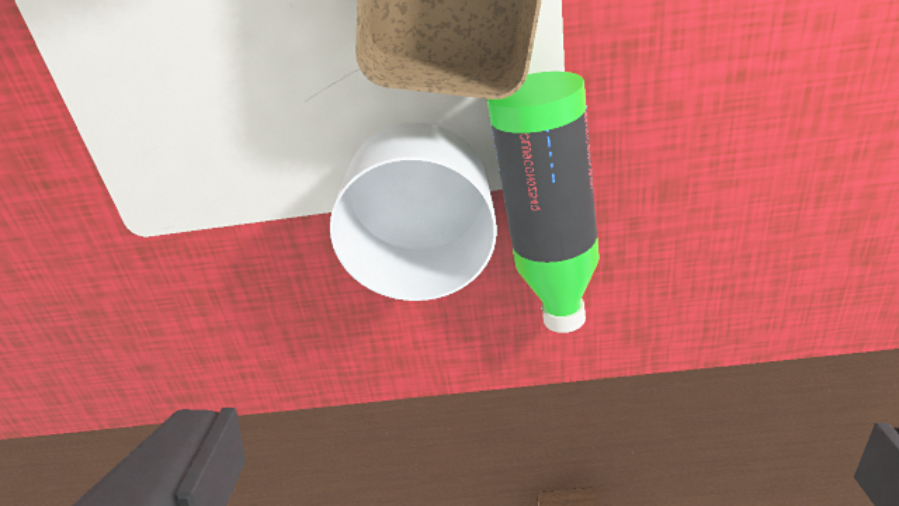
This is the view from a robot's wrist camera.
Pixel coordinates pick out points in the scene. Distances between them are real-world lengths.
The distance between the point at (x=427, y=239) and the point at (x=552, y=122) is 13.9 centimetres.
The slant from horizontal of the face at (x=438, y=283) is 89°.
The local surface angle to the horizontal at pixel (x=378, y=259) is 88°.
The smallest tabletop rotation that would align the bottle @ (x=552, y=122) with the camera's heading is 10°.
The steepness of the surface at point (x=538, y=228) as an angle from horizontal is 23°.
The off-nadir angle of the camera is 33°.
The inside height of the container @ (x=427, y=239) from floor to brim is 5.7 centimetres.
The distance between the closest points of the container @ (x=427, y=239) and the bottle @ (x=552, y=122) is 0.8 centimetres.
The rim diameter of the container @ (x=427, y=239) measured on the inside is 9.7 centimetres.
